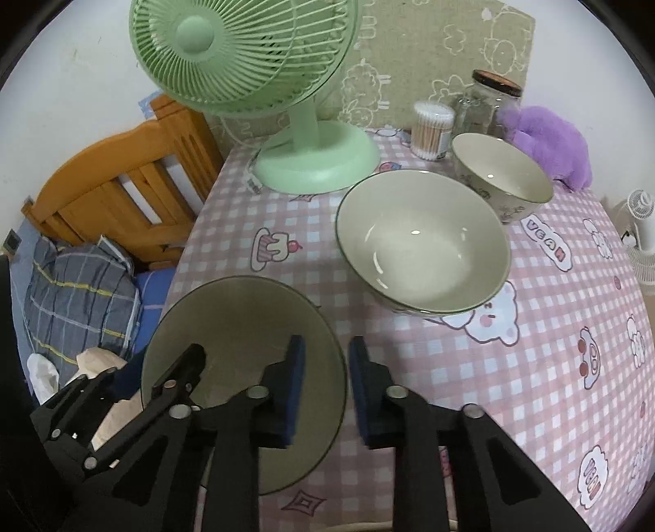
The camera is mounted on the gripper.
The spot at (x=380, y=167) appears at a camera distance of 296 mm.
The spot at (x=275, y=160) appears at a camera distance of 296 mm.
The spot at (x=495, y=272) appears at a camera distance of 140 mm.
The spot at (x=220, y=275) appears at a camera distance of 236 mm.
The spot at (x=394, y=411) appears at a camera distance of 72 mm.
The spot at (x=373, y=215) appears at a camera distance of 186 mm.
